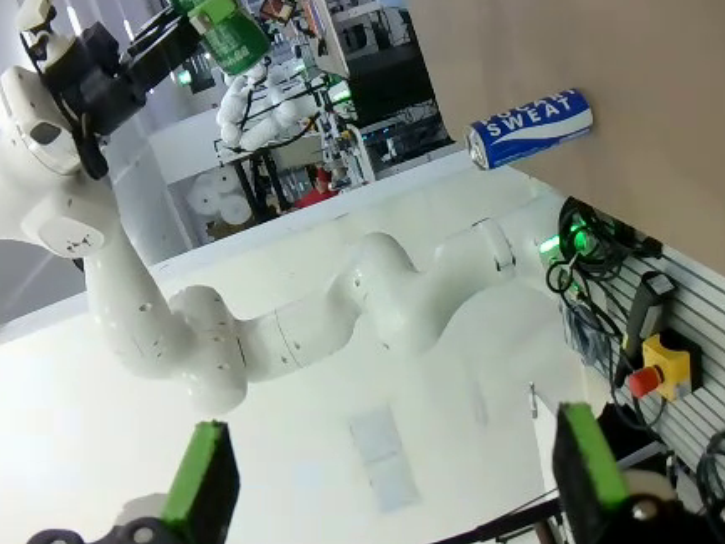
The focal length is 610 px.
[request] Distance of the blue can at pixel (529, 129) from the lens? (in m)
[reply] The blue can at pixel (529, 129) sits about 0.599 m away.
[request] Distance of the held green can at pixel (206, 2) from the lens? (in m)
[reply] The held green can at pixel (206, 2) sits about 0.486 m away.
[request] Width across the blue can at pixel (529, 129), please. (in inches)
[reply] It measures about 2.1 in.
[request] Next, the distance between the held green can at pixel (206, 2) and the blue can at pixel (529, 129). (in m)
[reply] It comes to 0.342 m.
